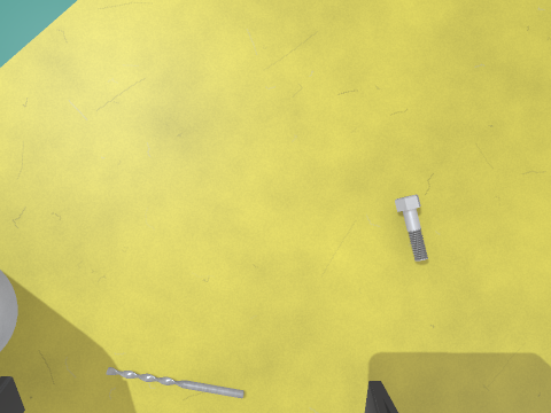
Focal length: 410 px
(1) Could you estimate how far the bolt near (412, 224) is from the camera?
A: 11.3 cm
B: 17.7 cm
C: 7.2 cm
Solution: B
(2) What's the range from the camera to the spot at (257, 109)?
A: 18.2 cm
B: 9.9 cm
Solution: A
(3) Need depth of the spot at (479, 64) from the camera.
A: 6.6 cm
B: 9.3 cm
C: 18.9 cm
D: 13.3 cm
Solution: C
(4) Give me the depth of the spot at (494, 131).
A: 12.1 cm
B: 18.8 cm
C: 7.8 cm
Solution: B
